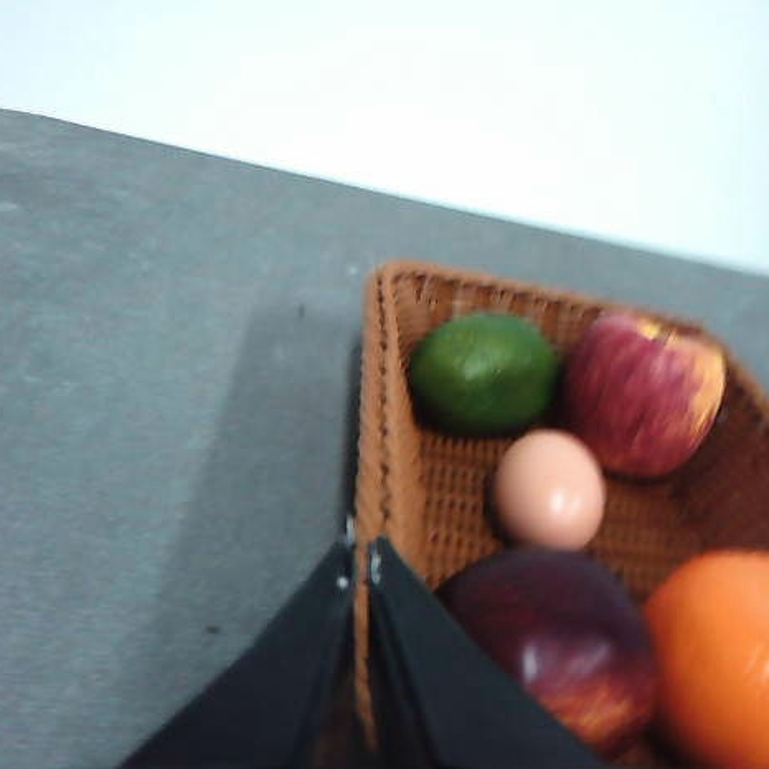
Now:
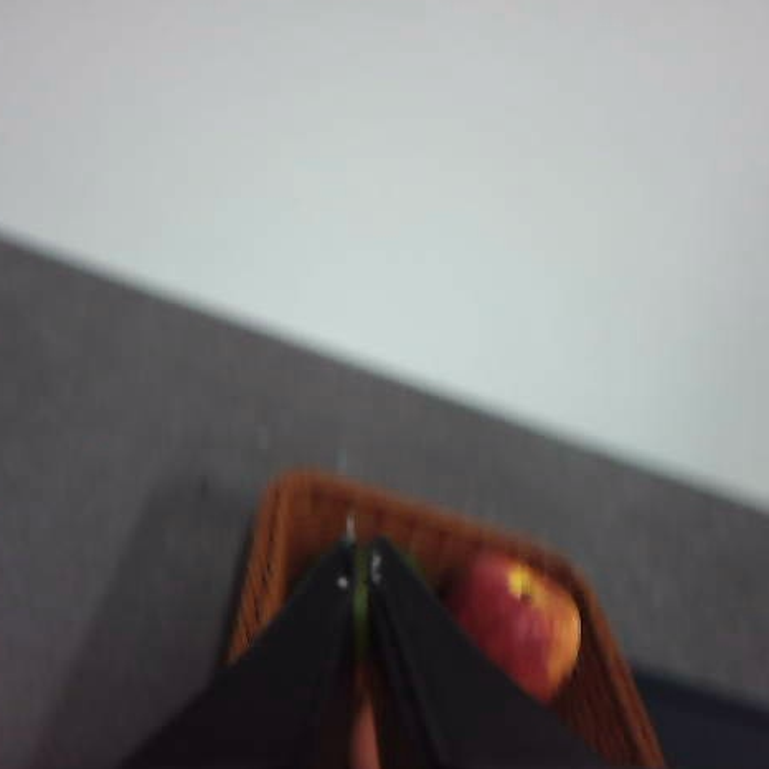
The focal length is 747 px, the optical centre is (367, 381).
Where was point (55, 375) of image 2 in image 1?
[135, 228]
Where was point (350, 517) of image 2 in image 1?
[457, 299]
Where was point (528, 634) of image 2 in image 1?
[667, 368]
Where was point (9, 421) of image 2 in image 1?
[100, 266]
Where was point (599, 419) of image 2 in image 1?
[701, 226]
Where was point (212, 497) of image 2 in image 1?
[310, 317]
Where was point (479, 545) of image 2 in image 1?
[599, 311]
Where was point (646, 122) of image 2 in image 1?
out of view
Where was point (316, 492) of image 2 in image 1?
[419, 274]
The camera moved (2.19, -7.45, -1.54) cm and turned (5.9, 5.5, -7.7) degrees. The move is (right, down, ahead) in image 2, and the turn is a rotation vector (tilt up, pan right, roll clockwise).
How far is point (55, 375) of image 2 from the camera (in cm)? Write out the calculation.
In image 1: (135, 228)
Lens distortion: small
Corrected for the turn = (135, 228) rotated by (-5.9, -5.5, 7.7) degrees = (77, 268)
Disparity in y = 268 - 375 = -107 px
Pixels from centre = 268 - 381 = -113 px
Depth = (focal length * move down - pixels from centre * move ahead) / disparity = (747 * (-7.45) - (-113) * (-1.54)) / (-107) = (-5565.15 - 174.02) / (-107) = -5739.17 / (-107) = 53.6 cm
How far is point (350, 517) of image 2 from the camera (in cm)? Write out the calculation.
In image 1: (457, 299)
Lens distortion: small
Corrected for the turn = (457, 299) rotated by (-5.9, -5.5, 7.7) degrees = (390, 384)
Disparity in y = 384 - 517 = -133 px
Pixels from centre = 384 - 381 = 3 px
Depth = (focal length * move down - pixels from centre * move ahead) / disparity = (747 * (-7.45) - 3 * (-1.54)) / (-133) = (-5565.15 - (-4.62)) / (-133) = -5560.53 / (-133) = 41.8 cm
